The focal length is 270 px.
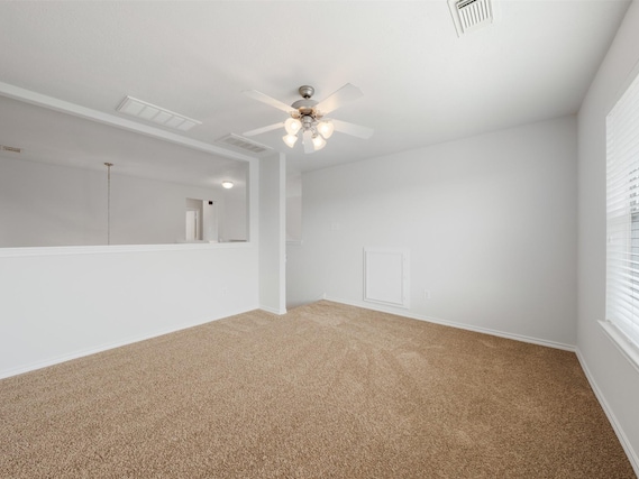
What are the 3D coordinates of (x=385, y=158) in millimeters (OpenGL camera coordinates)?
(993, 1212, -4100)

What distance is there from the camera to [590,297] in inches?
89.2

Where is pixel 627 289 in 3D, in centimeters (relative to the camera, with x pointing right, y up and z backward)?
(184, -30, -164)

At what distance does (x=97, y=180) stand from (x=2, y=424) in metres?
4.79

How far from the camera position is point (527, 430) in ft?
5.35

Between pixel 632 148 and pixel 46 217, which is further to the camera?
pixel 46 217

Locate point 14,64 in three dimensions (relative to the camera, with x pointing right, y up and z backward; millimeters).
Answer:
(-2147, 1231, -1915)

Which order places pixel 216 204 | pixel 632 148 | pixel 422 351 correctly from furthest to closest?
1. pixel 216 204
2. pixel 422 351
3. pixel 632 148

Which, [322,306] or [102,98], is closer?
[102,98]

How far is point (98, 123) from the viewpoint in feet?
9.89

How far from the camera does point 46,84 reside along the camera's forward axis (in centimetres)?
217

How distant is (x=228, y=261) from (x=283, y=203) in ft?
3.83

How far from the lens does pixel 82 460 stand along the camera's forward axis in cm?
142

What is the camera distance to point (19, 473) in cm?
134

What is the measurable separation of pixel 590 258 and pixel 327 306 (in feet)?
10.3

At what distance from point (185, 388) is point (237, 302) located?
2.00 m

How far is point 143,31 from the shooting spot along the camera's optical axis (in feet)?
5.30

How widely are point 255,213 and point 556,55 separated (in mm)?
3628

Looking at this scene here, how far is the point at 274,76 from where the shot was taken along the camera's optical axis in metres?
2.03

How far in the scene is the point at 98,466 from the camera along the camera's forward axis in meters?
1.38

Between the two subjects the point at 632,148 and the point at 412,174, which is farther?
the point at 412,174

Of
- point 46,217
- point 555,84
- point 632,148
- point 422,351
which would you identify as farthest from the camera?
point 46,217

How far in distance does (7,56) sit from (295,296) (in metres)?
4.65
